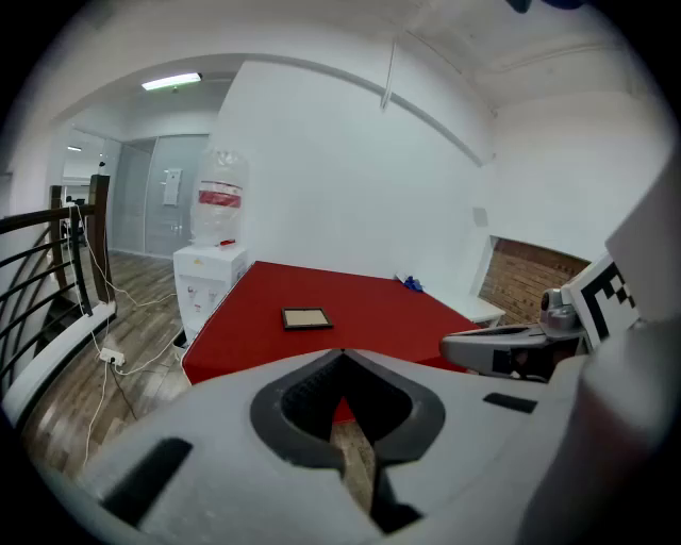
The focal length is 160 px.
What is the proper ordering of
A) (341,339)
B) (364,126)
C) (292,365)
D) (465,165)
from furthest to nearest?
(465,165) > (364,126) > (341,339) > (292,365)

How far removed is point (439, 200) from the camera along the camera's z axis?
1156mm

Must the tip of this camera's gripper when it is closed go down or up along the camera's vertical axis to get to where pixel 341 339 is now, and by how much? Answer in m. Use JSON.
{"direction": "down", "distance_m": 0.145}

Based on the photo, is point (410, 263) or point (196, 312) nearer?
point (196, 312)

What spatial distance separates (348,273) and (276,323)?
0.749m

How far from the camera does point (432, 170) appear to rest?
3.481 feet

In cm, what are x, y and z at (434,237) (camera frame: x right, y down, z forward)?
(80.3, -30.0, 124.4)

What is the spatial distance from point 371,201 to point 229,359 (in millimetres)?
1101

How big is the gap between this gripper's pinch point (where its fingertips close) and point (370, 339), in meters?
0.426

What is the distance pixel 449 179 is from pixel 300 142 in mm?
1227

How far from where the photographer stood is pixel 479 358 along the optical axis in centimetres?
10.4

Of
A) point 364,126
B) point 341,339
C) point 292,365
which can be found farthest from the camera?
point 364,126

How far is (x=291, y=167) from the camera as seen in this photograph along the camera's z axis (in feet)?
2.752

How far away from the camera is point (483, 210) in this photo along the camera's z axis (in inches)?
49.31

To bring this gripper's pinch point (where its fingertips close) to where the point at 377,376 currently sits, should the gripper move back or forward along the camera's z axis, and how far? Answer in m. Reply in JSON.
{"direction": "back", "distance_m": 0.042}

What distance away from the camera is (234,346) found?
32.5 cm

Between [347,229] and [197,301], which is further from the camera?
[347,229]

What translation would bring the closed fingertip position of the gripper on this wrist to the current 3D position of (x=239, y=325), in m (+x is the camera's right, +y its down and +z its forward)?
(-0.293, 0.095, 0.291)

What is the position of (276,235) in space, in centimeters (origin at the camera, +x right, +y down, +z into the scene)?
(-40.0, -23.1, 94.3)

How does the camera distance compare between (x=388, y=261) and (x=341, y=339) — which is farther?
(x=388, y=261)

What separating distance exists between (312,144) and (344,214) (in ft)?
1.607

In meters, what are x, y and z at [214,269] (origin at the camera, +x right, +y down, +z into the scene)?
(-0.566, -0.014, 0.613)

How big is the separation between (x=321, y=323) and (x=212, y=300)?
580mm

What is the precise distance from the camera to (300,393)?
0.062 m

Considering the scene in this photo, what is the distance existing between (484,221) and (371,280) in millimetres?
1378

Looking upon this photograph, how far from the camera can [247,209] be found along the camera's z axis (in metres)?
0.848

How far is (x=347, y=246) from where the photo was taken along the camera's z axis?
1.081 metres
